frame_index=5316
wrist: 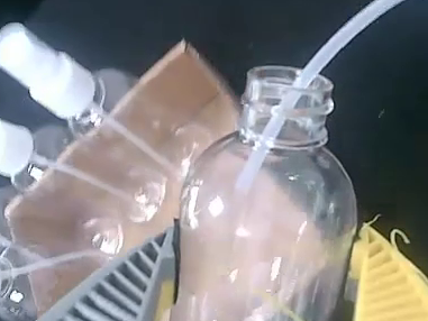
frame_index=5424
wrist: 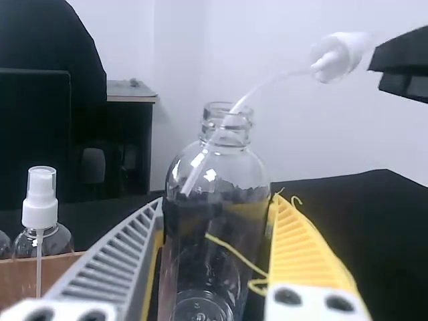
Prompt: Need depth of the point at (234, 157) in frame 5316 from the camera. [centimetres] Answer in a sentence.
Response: It's about 11.8 centimeters away.

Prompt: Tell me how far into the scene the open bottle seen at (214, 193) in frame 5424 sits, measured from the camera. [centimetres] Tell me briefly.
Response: Approximately 11.0 centimeters.

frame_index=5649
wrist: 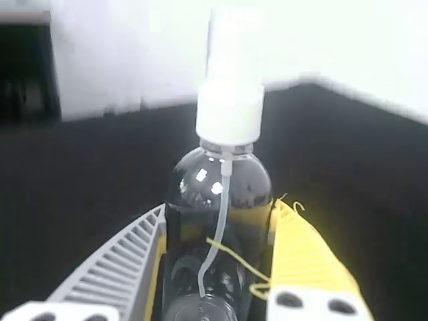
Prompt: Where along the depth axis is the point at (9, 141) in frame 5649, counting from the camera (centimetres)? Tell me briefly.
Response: 34.6 centimeters, roughly.

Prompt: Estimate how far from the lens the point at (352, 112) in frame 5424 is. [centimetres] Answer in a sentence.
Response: It's roughly 90.8 centimeters from the lens.

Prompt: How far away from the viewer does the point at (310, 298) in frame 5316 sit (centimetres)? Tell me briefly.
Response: About 11.8 centimeters.

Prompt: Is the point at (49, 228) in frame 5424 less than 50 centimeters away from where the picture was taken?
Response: yes

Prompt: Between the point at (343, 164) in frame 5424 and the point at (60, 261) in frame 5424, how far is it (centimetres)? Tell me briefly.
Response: 89.4 centimeters or so.

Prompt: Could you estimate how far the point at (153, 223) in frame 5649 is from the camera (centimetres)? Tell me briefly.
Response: Maybe 11.9 centimeters.

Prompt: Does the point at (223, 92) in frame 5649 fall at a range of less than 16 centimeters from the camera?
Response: yes

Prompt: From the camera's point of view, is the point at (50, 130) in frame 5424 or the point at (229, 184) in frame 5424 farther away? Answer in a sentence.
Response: It's the point at (50, 130) in frame 5424.

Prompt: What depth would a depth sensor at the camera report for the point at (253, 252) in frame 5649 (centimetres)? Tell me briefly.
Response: Estimated at 12.0 centimeters.

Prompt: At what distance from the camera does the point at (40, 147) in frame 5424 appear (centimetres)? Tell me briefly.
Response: Roughly 67.2 centimeters.

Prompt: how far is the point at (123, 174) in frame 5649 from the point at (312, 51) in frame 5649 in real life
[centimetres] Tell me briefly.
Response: About 63.7 centimeters apart.

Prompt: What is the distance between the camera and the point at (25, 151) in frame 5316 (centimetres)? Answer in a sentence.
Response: I'd estimate 24.5 centimeters.

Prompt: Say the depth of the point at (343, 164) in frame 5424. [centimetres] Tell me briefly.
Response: Looks like 94.8 centimeters.

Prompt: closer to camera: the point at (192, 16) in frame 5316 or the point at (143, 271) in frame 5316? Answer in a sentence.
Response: The point at (143, 271) in frame 5316 sits closer.

